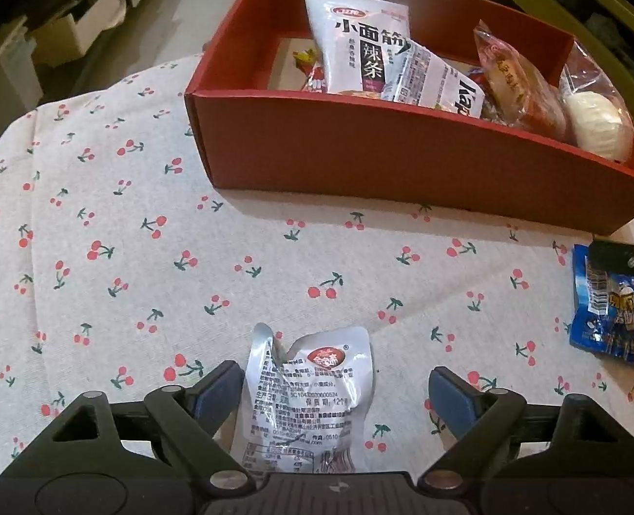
Looking through the camera, the crinkly silver pack located at (308,393) is about 142 mm away.
Of the spot at (160,164) and the spot at (499,329), nearest the camera position is the spot at (499,329).
The crinkly silver pack located at (308,393) lies at a distance from the spot at (389,124) of about 120 mm.
